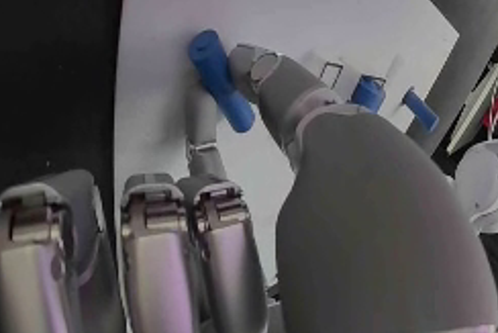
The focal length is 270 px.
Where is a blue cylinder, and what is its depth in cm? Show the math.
Location: (207, 54)
Opposite edges: (198, 35), (244, 131)
Apparent size = sqrt((244 - 198)^2 + (131 - 35)^2) = 106 px
Real size: about 4.9 cm
Depth = focal length * real size / apparent size = 270 * 4.9 / 106 = 12.5 cm
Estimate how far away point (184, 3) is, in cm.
10.6
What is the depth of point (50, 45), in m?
0.081
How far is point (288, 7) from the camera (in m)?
0.140
